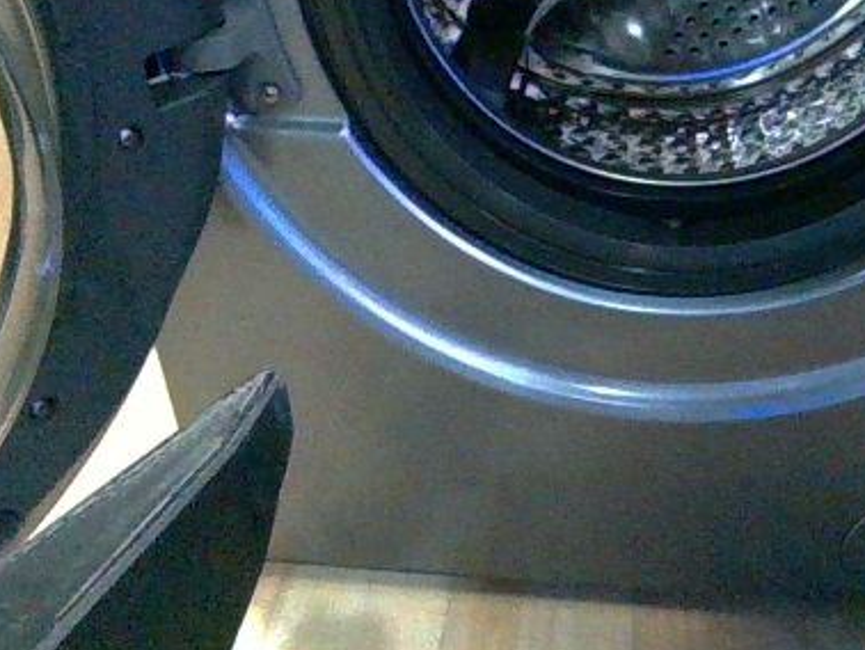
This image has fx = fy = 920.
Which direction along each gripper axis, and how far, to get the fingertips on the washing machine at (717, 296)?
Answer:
7.7 cm to the right / 22.3 cm down / 36.1 cm forward
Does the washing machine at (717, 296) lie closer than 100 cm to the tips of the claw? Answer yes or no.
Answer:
yes
